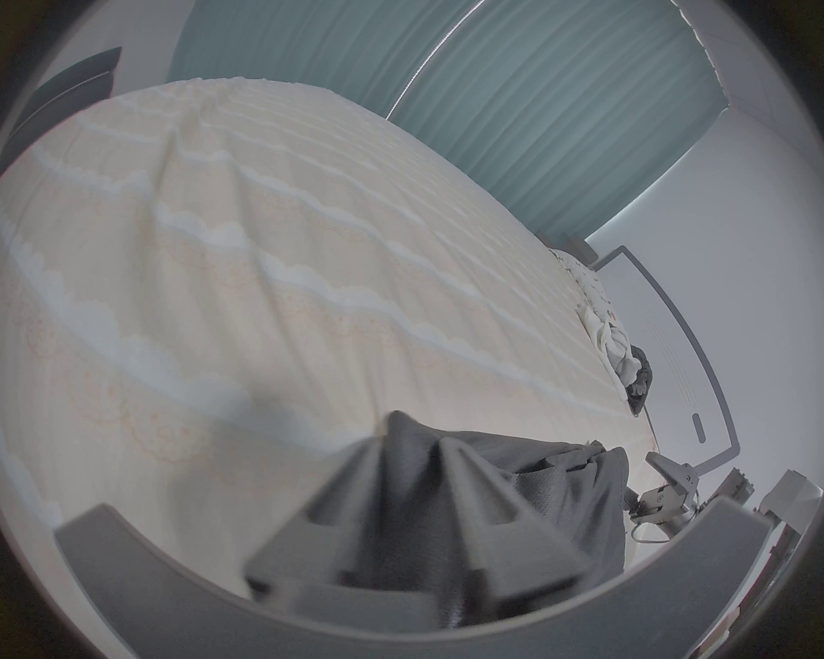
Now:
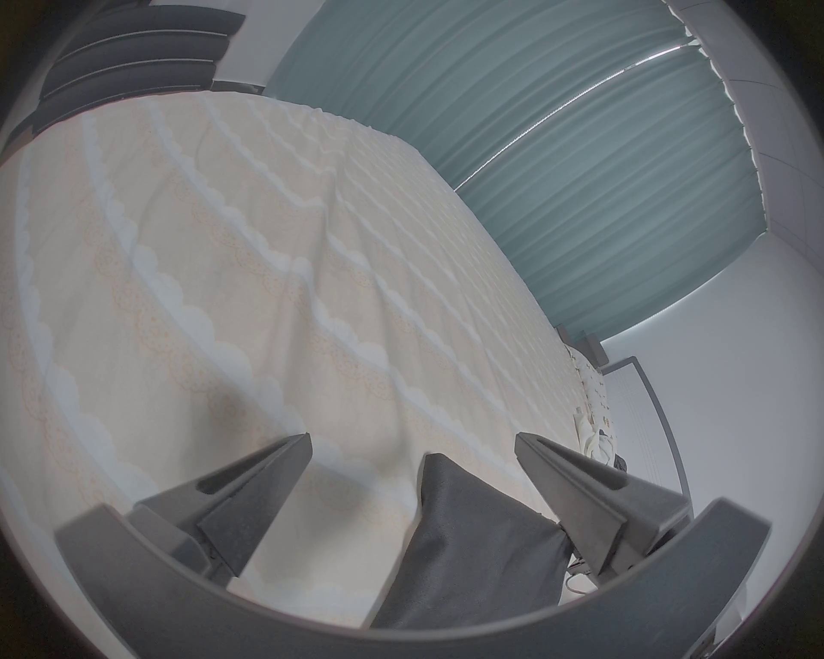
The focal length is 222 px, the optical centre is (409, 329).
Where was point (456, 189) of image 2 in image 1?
[388, 117]
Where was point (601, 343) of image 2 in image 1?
[586, 240]
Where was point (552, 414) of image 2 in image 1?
[550, 307]
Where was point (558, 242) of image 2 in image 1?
[514, 143]
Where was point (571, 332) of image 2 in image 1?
[552, 236]
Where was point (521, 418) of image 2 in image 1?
[509, 307]
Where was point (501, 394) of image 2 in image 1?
[470, 277]
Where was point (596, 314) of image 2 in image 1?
[573, 211]
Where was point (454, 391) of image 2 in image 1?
[381, 269]
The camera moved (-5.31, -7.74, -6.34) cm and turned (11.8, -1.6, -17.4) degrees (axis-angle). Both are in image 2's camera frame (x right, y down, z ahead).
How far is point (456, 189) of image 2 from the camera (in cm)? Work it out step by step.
In image 1: (388, 117)
Lens distortion: too large to triangulate
Depth ~ 123.3 cm
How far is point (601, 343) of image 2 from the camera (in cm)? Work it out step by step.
In image 1: (586, 240)
Lens distortion: too large to triangulate
Depth ~ 154.0 cm
